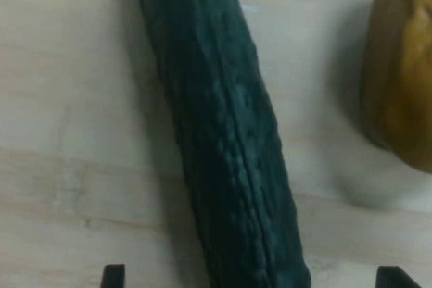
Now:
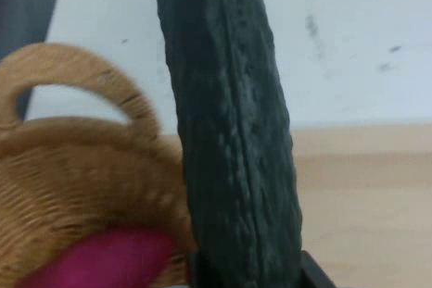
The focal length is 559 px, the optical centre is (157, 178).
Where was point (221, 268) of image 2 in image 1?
moved
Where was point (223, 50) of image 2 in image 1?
moved
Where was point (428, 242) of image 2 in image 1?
[69, 25]
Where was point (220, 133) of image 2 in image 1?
moved
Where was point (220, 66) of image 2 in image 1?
moved
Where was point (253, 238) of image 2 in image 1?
moved
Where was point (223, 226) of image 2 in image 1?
moved
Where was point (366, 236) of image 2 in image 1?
out of view
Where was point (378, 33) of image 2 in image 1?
out of view
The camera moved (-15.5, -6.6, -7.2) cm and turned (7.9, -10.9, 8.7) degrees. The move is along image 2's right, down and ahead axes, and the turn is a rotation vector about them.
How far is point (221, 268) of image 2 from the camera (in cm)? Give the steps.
In image 1: it moved, so can't triangulate
Estimated depth: about 14.4 cm
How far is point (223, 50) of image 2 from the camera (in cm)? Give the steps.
In image 1: it moved, so can't triangulate
Estimated depth: about 14.2 cm
